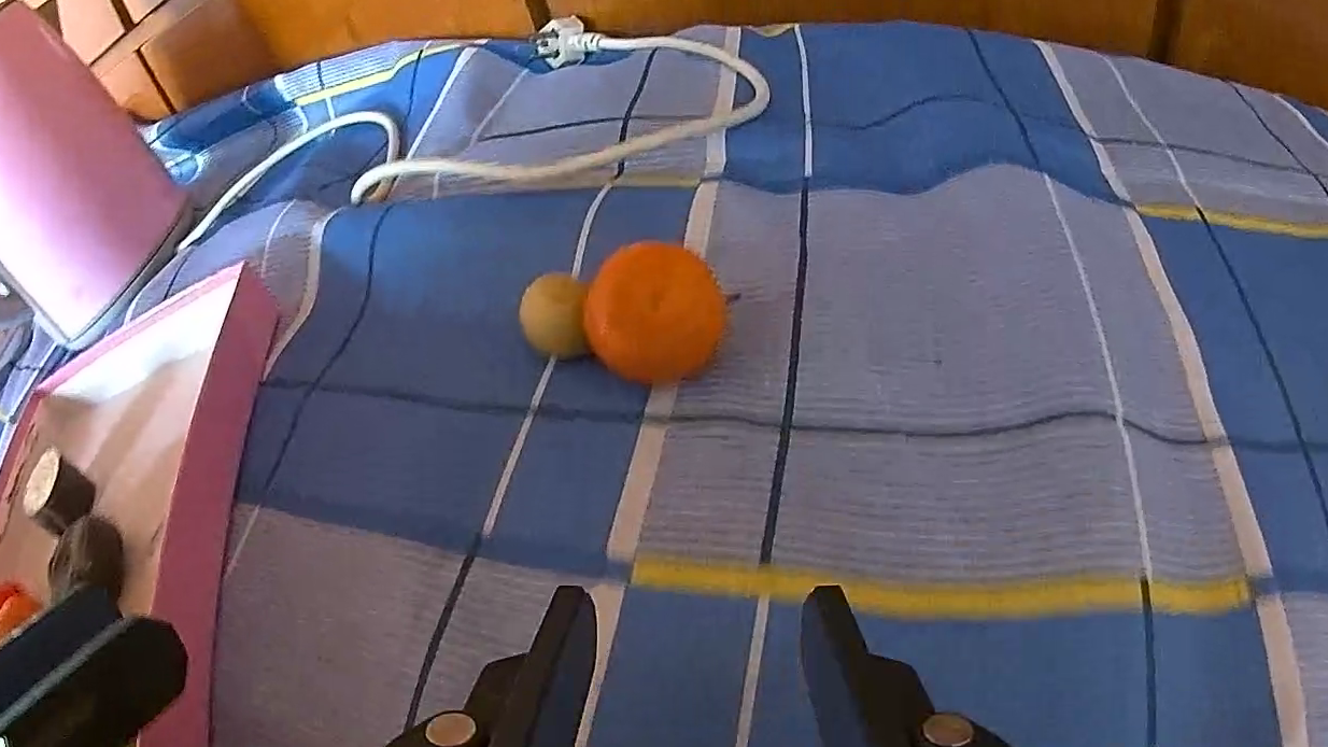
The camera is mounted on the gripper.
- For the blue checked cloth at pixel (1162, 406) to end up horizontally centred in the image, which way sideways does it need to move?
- left
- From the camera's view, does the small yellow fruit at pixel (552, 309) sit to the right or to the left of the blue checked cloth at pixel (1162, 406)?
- left
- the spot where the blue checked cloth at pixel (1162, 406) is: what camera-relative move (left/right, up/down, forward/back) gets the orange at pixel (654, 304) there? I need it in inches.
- 5.7 inches to the right, then 1.1 inches down, then 0.8 inches back
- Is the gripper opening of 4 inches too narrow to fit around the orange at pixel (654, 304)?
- no
